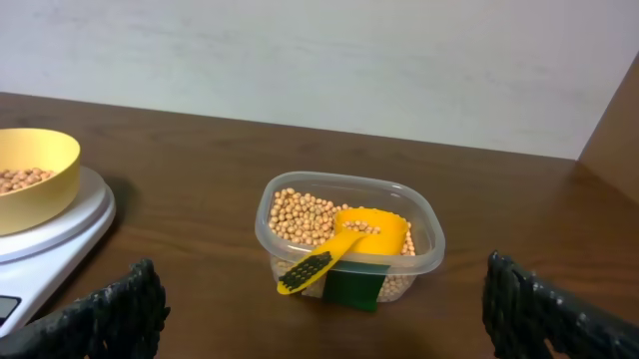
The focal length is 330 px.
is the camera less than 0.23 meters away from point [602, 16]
no

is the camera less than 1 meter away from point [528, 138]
yes

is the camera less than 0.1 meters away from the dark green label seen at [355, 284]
no

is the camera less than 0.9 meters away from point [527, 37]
yes

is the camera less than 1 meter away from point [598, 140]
yes

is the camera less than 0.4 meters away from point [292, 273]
yes

